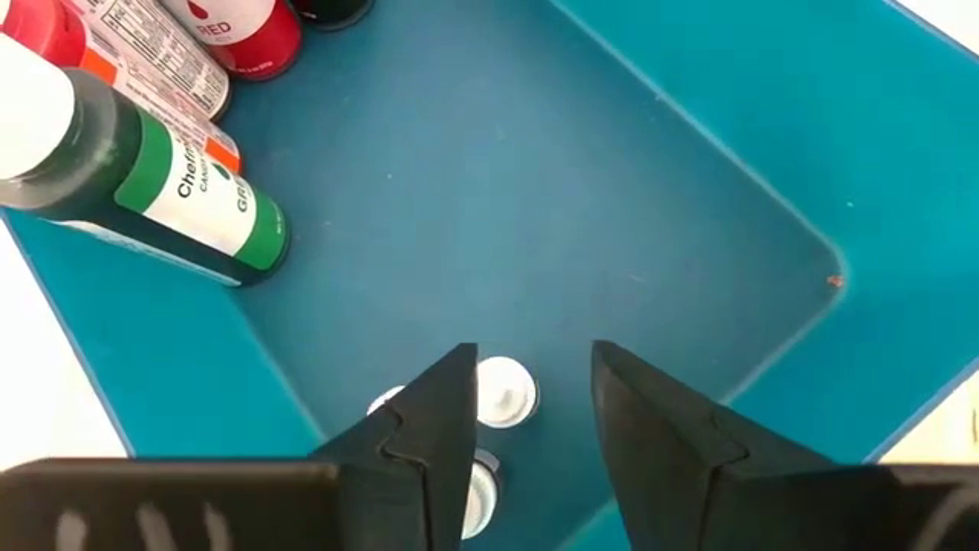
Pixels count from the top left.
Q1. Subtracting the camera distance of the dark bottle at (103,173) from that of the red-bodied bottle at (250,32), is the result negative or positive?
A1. positive

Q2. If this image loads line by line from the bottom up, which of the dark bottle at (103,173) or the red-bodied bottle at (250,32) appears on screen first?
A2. the dark bottle

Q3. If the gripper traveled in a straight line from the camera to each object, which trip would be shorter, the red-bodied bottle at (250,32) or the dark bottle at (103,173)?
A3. the dark bottle

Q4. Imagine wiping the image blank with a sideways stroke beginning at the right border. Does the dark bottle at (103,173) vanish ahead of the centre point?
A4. no

